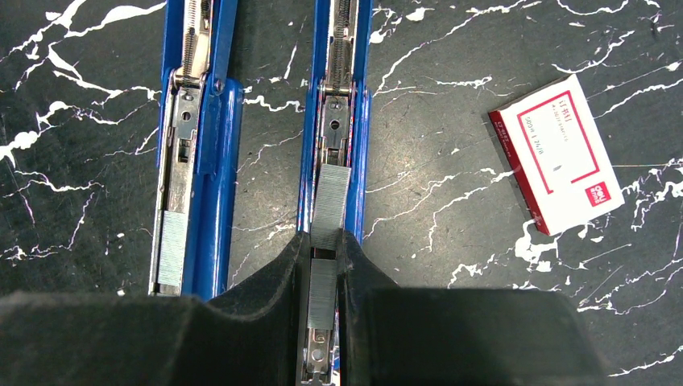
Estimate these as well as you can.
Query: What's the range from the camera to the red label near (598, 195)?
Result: Around 16.8cm.
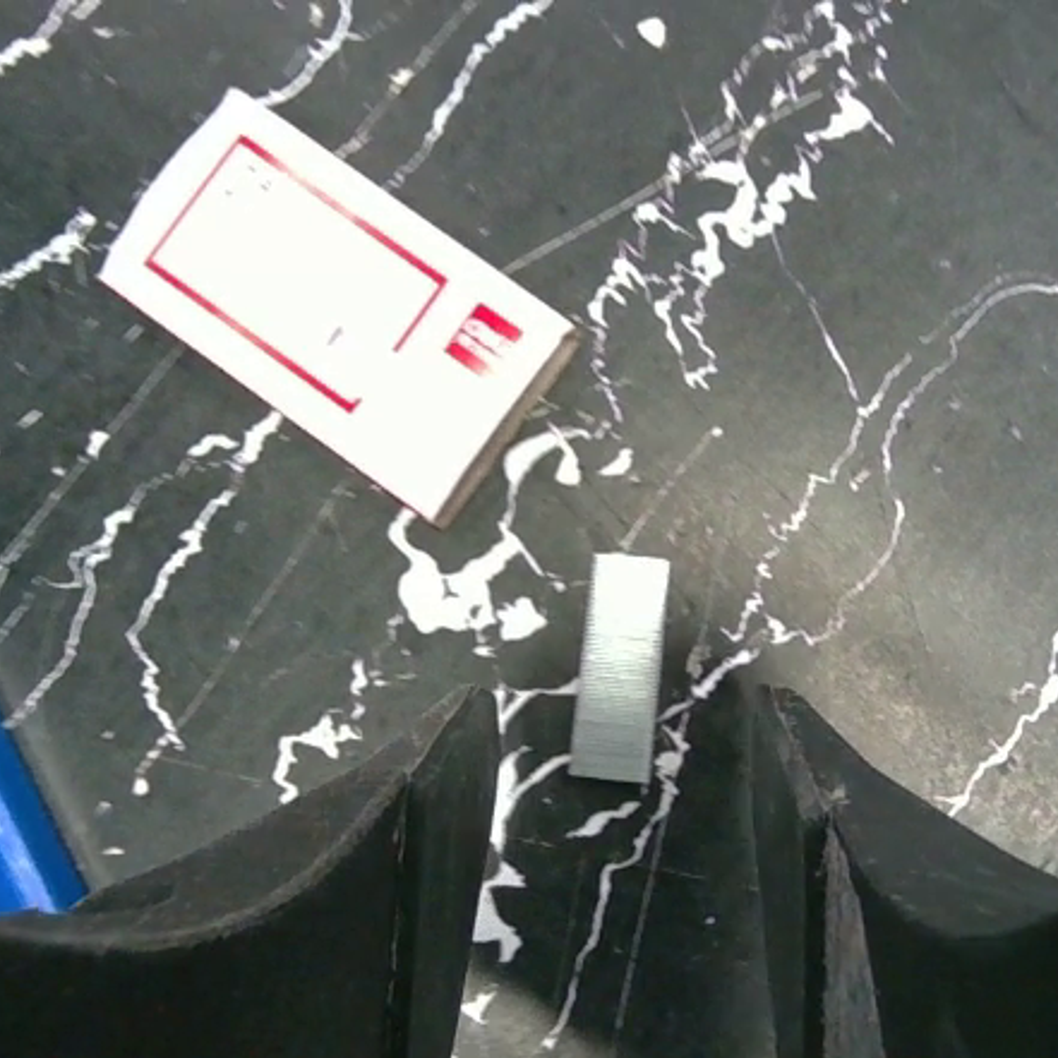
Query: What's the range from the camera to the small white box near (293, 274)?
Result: Around 16.6cm.
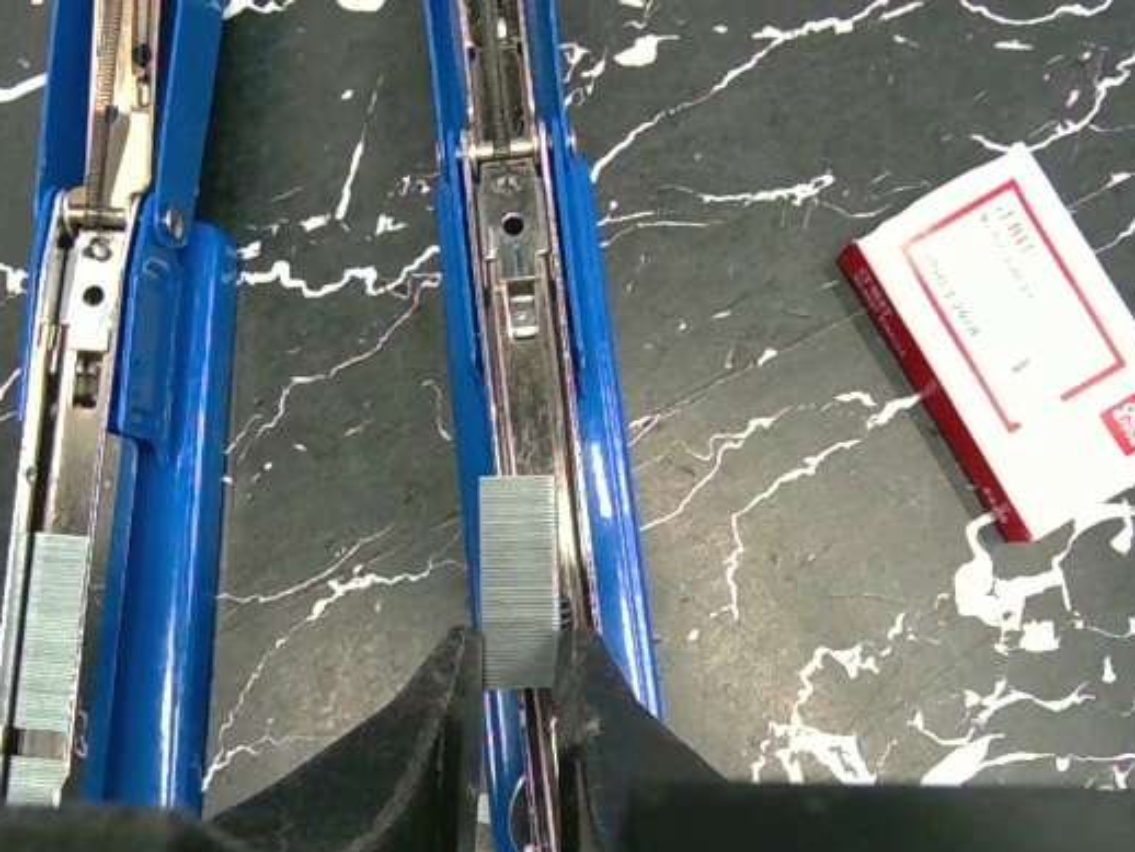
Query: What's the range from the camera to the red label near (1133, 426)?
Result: Around 18.1cm.
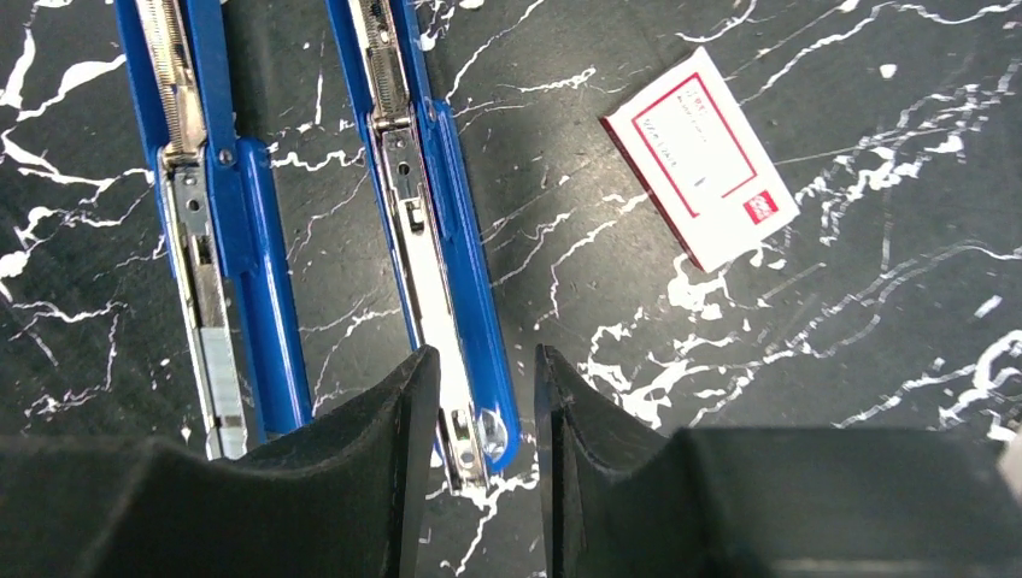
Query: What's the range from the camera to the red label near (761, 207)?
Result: Around 18.5cm.
